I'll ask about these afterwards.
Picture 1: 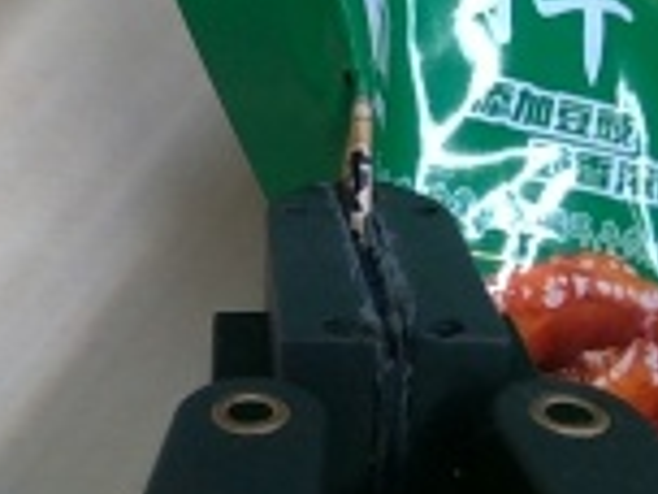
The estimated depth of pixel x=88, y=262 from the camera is 14.9cm.
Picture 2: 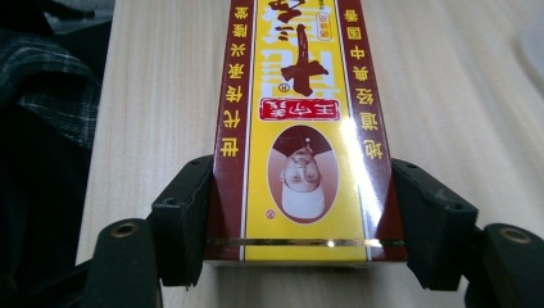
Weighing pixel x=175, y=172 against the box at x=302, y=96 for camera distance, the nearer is the box at x=302, y=96.
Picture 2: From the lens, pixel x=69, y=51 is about 20.1cm away.
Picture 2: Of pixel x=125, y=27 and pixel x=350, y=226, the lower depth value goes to pixel x=350, y=226.
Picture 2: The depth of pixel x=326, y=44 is 10.1cm.
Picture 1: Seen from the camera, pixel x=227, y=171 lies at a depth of 16.2cm.
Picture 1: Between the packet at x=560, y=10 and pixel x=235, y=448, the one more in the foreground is pixel x=235, y=448.
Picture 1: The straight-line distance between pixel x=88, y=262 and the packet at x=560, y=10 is 8.1cm.
